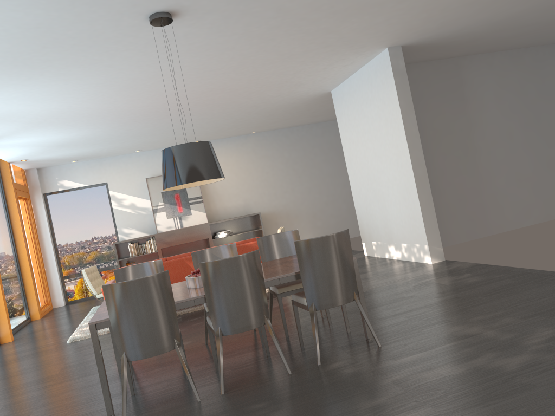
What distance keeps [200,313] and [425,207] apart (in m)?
3.51

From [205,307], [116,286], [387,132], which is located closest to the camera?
[116,286]

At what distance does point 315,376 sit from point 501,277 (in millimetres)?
2861

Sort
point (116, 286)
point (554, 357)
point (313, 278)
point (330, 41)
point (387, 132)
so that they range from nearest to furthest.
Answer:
point (554, 357) → point (116, 286) → point (313, 278) → point (330, 41) → point (387, 132)

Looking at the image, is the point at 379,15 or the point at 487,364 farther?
the point at 379,15

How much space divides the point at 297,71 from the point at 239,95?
122 centimetres

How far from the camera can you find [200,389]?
3.71 metres

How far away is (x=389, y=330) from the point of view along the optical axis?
4195 millimetres

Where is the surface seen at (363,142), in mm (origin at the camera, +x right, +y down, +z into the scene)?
(1457, -1036, 8150)

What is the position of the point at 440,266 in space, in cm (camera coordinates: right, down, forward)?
(223, 85, 655)

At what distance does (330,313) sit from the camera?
5.22 metres

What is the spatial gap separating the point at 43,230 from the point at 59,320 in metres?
2.80

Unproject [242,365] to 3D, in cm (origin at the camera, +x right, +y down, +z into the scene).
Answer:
(-30, 137, 406)

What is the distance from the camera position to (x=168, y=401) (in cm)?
359

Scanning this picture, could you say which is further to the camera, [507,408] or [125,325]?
[125,325]

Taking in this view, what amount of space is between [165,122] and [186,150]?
16.1 feet

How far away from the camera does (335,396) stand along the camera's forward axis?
3077 millimetres

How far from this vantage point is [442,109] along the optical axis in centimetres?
821

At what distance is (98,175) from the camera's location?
1120cm

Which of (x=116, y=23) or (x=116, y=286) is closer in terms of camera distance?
(x=116, y=286)

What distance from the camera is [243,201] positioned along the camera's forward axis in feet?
39.4

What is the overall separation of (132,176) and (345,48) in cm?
673

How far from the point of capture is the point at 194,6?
14.0ft
